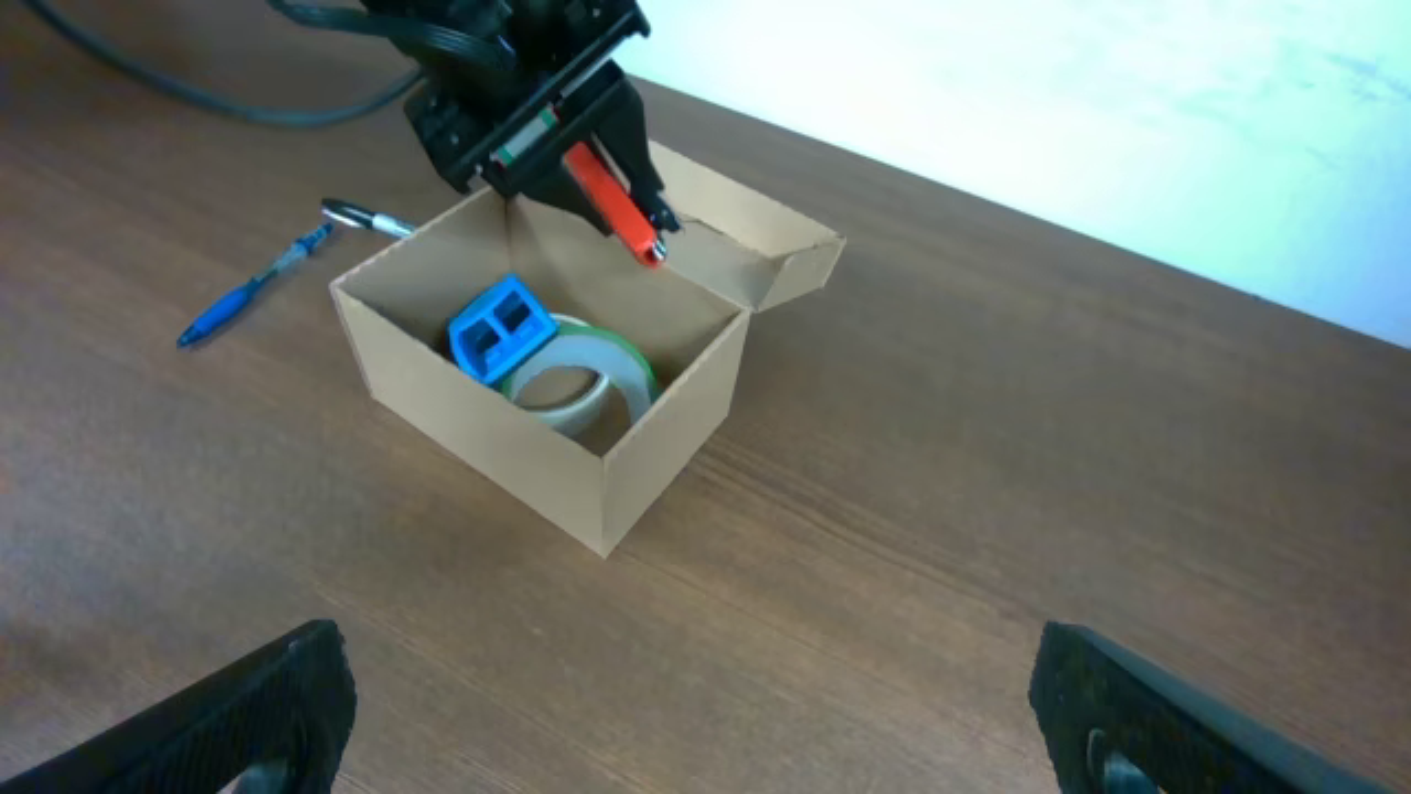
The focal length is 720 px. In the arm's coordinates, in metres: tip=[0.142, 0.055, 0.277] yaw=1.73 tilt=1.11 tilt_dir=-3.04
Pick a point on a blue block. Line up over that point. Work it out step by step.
Blue block: at (501, 327)
Spot straight below the gripper: below the image
Offset right in the image ≈ -0.090 m
Offset up in the image ≈ 0.246 m
Image right, in the arm's axes = (cos(yaw), sin(yaw)) = (cos(1.73), sin(1.73)) = (-0.159, 0.987)
Image up, in the arm's axes = (-sin(yaw), cos(yaw)) = (-0.987, -0.159)
Move = offset right · image right + offset up · image up = -0.090 · (-0.159, 0.987) + 0.246 · (-0.987, -0.159) = (-0.228, -0.128) m
New position = tip + move = (0.142, 0.055) + (-0.228, -0.128) = (-0.086, -0.073) m
Length of the move = √((-0.228)² + (-0.128)²) = 0.261 m
Already lined up (within 0.02 m)? 0.261 ≥ 0.02, so no
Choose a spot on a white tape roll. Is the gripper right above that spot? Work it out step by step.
White tape roll: at (589, 349)
Spot straight below the gripper: below the image
Offset right in the image ≈ -0.042 m
Offset up in the image ≈ 0.254 m
Image right, in the arm's axes = (cos(yaw), sin(yaw)) = (cos(1.73), sin(1.73)) = (-0.159, 0.987)
Image up, in the arm's axes = (-sin(yaw), cos(yaw)) = (-0.987, -0.159)
Move = offset right · image right + offset up · image up = -0.042 · (-0.159, 0.987) + 0.254 · (-0.987, -0.159) = (-0.244, -0.082) m
New position = tip + move = (0.142, 0.055) + (-0.244, -0.082) = (-0.102, -0.027) m
Length of the move = √((-0.244)² + (-0.082)²) = 0.257 m
Lined up (within 0.02 m)? 0.257 ≥ 0.02, so no
